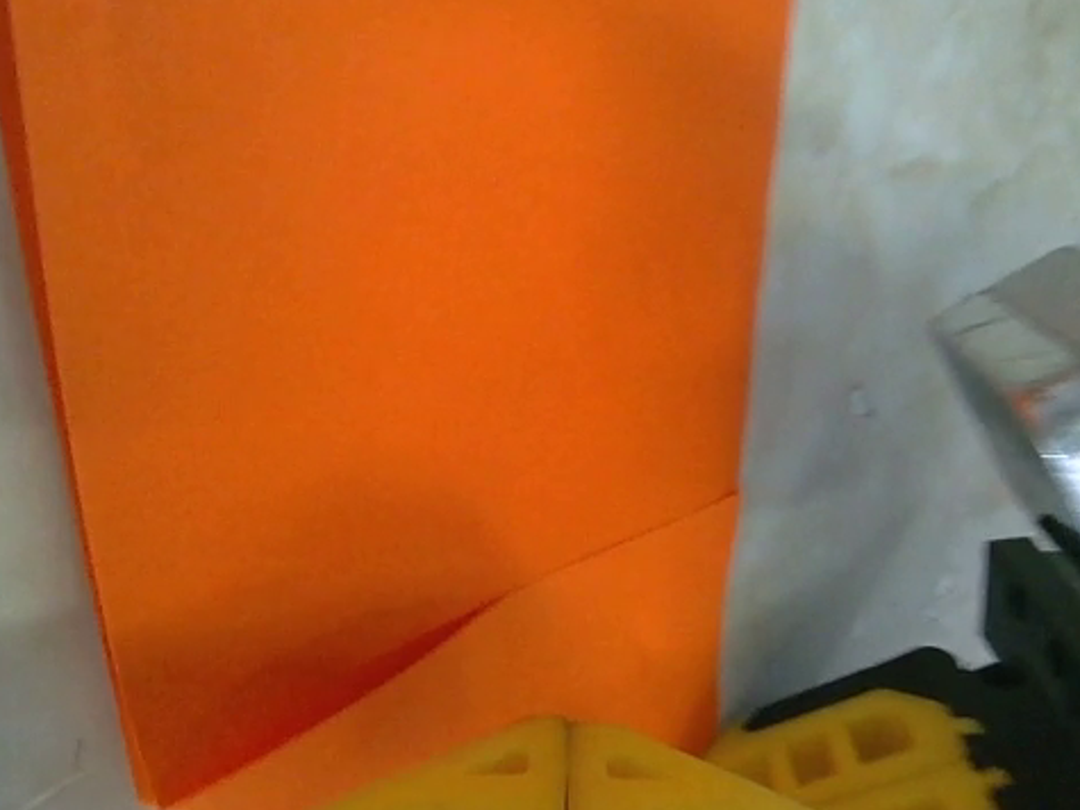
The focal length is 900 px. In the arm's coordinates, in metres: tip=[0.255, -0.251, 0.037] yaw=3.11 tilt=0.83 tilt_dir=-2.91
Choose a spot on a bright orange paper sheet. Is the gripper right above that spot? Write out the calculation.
Bright orange paper sheet: at (389, 169)
Where the gripper would land: (424, 682)
Gap right in the picture: about -0.002 m
Gap up in the picture: about 0.061 m
Picture right, in the arm's axes = (cos(yaw), sin(yaw)) = (cos(3.11), sin(3.11)) = (-1.000, 0.032)
Picture up, in the arm's axes = (-sin(yaw), cos(yaw)) = (-0.032, -1.000)
Move = gap right * picture right + gap up * picture up = -0.002 * (-1.000, 0.032) + 0.061 * (-0.032, -1.000) = (0.000, -0.061) m
Goal = tip + move = (0.255, -0.251) + (0.000, -0.061) = (0.255, -0.312) m
Length of the move = sqrt(0.000^2 + (-0.061)^2) = 0.061 m
Lined up (within 0.02 m)? 0.061 >= 0.02, so no
